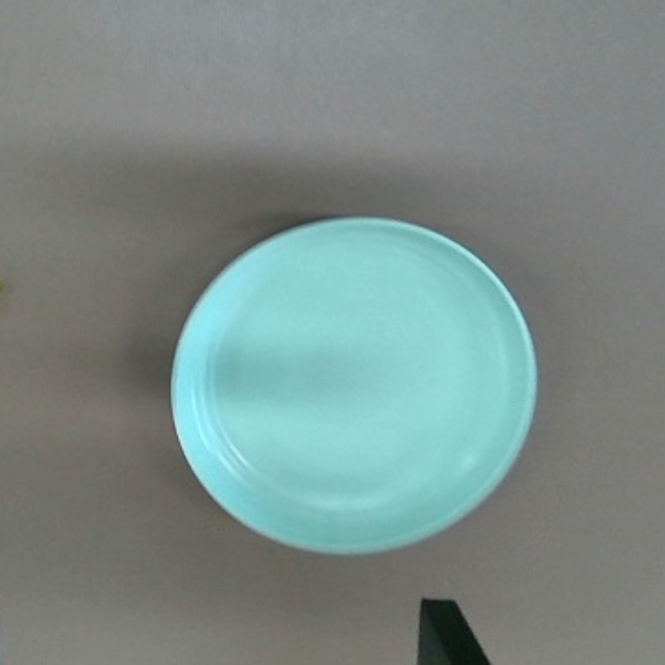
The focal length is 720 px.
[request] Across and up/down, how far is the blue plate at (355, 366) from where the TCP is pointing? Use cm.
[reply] 6.6 cm to the right, then 2.5 cm up
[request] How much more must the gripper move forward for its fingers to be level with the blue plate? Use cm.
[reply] approximately 24.8 cm
